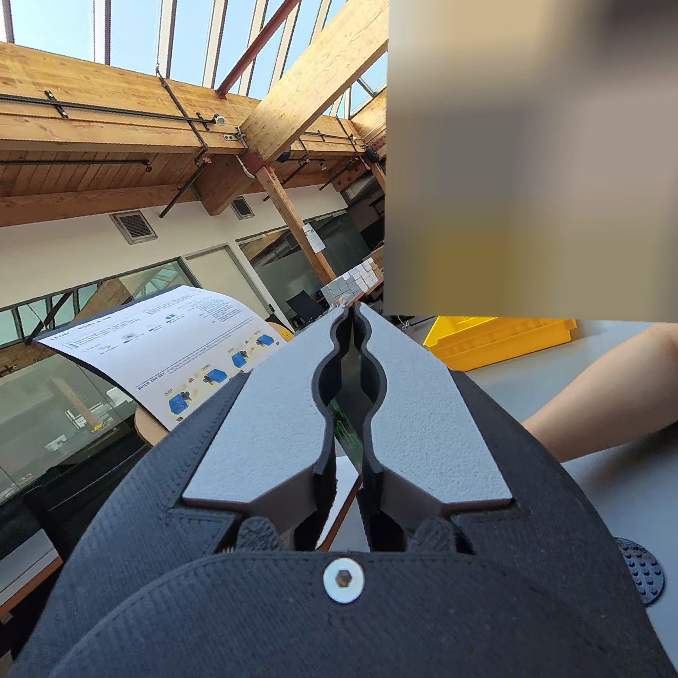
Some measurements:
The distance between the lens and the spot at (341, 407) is 56.5cm.
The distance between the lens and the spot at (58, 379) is 362.5cm.
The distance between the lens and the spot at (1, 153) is 317.8cm.
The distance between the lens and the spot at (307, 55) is 413.0cm.
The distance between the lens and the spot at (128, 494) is 6.8cm.
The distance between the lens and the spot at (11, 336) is 364.8cm.
